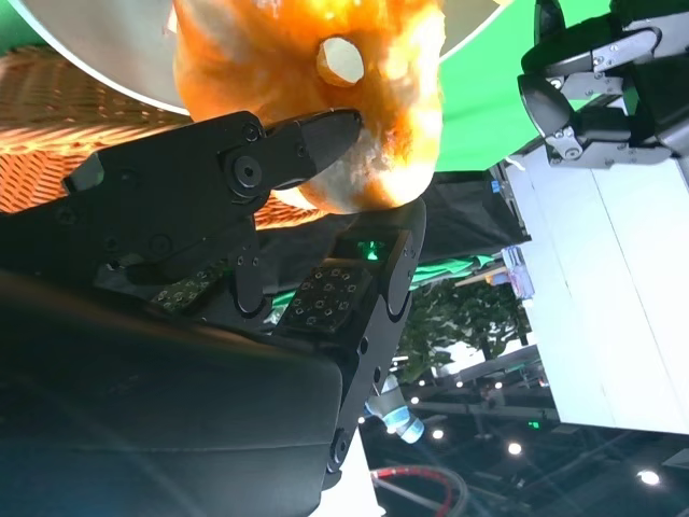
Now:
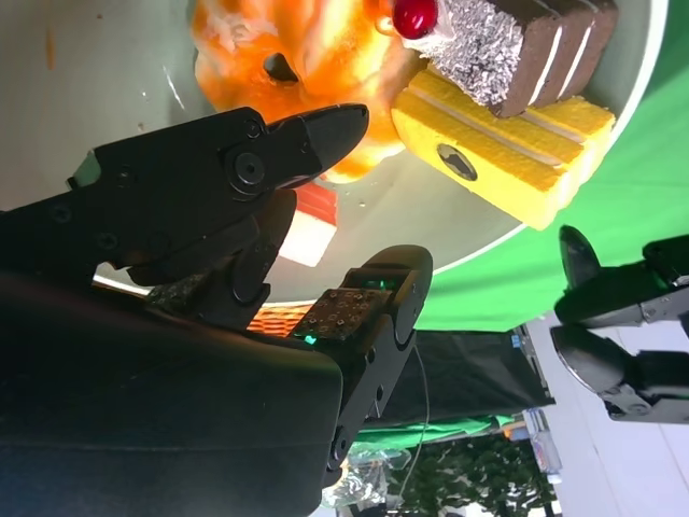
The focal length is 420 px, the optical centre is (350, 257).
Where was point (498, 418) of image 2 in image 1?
[480, 258]
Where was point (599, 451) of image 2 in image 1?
[569, 285]
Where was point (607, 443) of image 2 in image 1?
[577, 277]
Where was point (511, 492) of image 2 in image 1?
[492, 330]
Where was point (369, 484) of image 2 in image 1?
hidden
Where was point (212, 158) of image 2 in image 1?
on the gripper
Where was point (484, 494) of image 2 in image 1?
[469, 334]
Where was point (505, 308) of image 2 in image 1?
[485, 144]
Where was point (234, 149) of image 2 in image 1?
on the gripper
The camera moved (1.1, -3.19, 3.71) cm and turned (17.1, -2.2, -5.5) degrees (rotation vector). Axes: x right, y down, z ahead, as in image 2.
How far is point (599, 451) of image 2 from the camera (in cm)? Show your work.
Match in image 1: (569, 285)
Lens distortion: small
Without the rotation = (569, 285) rotated by (-17.1, 2.2, 5.5) degrees = (598, 444)
Shift in y = 444 − 451 = -7 px, too small to triangulate
Estimated depth ≈ 204.5 cm
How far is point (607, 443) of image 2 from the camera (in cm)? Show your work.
Match in image 1: (577, 277)
Lens distortion: small
Without the rotation = (577, 277) rotated by (-17.1, 2.2, 5.5) degrees = (606, 436)
Shift in y = 436 − 443 = -7 px, too small to triangulate
Estimated depth ≈ 200.8 cm
